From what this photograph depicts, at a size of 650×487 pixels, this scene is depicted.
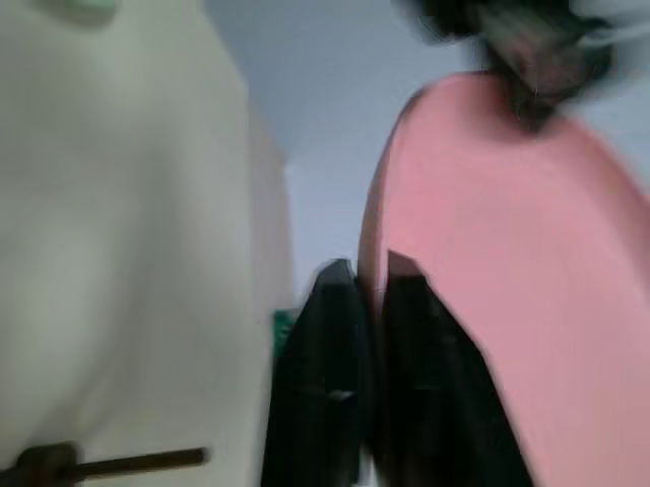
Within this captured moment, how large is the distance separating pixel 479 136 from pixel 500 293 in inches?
2.34

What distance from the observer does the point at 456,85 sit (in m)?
0.138

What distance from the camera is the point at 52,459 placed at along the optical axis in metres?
0.198

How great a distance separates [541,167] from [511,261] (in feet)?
0.175

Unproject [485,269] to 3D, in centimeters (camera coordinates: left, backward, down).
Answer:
(-5.9, -14.2, 1.0)

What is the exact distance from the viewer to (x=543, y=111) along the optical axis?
0.498 feet

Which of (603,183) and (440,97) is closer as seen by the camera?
(440,97)

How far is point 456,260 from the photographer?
135 millimetres

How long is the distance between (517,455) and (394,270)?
1.47 inches

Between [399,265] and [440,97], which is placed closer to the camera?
[399,265]

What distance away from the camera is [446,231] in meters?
0.136

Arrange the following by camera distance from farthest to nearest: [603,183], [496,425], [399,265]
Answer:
[603,183] → [399,265] → [496,425]

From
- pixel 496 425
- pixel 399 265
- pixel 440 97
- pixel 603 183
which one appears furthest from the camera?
pixel 603 183

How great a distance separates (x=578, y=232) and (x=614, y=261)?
1.02 inches

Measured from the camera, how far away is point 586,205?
18.8 cm

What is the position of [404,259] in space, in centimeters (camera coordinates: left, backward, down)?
(-1.8, -8.6, 0.4)

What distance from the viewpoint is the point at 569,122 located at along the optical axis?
0.568ft

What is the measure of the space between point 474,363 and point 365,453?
0.023m

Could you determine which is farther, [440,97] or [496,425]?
[440,97]

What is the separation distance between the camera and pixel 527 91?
14.6 cm

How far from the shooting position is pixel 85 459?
0.746 ft

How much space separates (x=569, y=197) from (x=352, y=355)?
167 mm

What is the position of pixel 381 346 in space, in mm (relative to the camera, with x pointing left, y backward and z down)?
(-11, -73, 19)
